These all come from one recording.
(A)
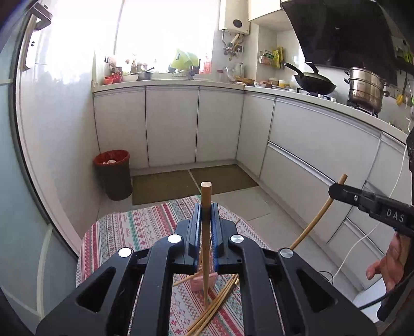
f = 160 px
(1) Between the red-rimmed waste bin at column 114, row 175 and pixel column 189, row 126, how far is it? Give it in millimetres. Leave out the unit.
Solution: 678
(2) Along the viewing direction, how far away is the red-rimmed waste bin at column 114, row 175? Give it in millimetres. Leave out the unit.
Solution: 904
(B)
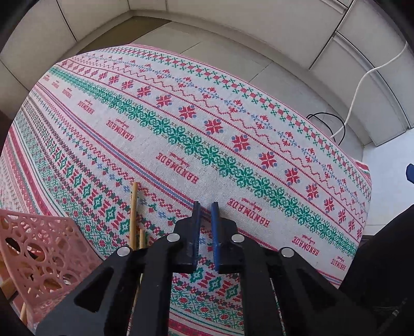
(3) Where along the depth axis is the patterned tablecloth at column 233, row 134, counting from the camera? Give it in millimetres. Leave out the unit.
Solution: 141
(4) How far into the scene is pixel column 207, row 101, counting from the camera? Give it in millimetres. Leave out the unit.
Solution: 148
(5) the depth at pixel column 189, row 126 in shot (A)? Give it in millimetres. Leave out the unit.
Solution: 1234
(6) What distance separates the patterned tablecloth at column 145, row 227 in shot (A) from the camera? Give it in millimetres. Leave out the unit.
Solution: 523
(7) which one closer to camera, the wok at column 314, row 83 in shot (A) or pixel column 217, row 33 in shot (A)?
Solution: wok at column 314, row 83 in shot (A)
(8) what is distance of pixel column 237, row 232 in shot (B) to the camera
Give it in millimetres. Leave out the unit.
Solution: 89
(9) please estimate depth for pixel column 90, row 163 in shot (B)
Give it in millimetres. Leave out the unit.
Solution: 129
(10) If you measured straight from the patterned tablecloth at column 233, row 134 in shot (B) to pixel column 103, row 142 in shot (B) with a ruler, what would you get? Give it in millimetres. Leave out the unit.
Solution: 128
